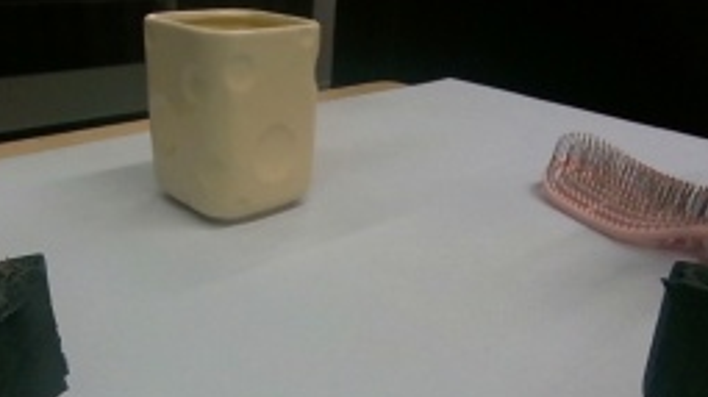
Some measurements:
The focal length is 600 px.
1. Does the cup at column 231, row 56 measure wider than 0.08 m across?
yes
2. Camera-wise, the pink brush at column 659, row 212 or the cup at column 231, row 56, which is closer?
Closer: the cup
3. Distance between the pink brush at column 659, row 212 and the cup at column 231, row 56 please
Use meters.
Best guess: 0.282 m.
